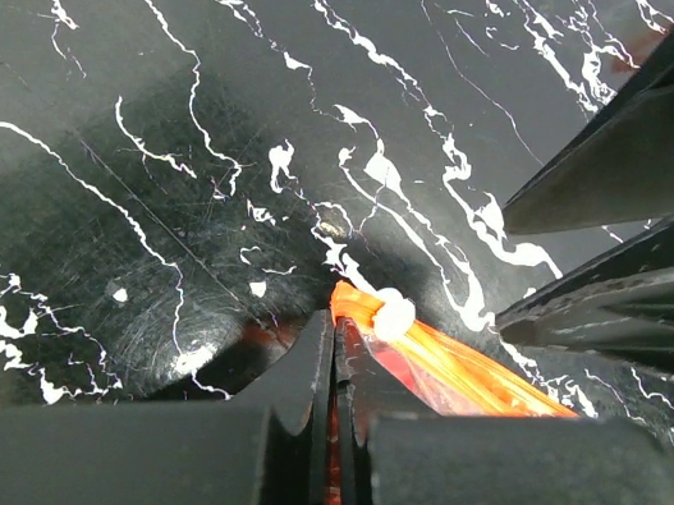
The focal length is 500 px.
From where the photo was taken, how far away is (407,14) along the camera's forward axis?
0.839 ft

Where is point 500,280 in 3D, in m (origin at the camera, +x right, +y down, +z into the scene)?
(0.079, 0.014, 0.239)

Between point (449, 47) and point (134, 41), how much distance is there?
0.154 m

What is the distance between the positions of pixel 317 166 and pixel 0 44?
12.2 cm

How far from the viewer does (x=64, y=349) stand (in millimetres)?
162

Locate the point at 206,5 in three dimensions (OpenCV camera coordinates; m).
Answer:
(-0.055, -0.104, 0.212)

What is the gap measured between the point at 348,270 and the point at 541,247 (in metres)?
0.111

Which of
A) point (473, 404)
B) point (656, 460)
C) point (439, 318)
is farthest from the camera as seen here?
point (439, 318)

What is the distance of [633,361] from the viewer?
14.0cm

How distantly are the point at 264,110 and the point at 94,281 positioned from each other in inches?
3.79

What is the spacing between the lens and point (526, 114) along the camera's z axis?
27.3cm

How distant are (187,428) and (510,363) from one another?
0.218m

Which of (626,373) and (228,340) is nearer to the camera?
(228,340)

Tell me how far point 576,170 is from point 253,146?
0.121 meters

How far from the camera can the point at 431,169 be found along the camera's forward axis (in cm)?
23.8

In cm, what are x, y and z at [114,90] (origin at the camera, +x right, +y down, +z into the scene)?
(-8.4, -6.1, 18.9)

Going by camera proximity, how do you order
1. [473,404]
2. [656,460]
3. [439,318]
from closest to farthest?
[656,460], [473,404], [439,318]

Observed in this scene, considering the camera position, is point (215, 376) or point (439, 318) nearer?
point (215, 376)

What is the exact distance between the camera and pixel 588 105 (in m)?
0.296

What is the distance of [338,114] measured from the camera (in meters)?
0.225

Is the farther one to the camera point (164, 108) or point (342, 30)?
point (342, 30)

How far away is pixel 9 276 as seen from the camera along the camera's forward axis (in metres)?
0.161

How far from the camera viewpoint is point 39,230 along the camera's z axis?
0.550ft
